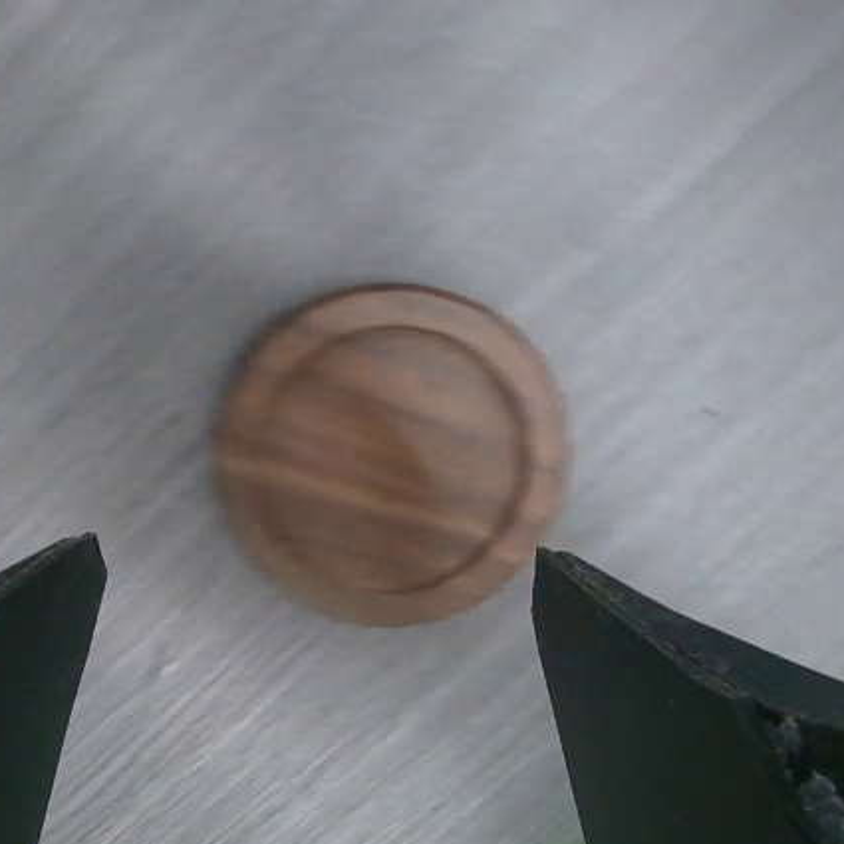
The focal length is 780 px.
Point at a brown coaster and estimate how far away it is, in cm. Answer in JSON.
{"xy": [392, 441], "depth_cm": 19.5}
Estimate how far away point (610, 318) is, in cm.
20.2
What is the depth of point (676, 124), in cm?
19.0
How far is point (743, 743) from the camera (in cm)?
7.6
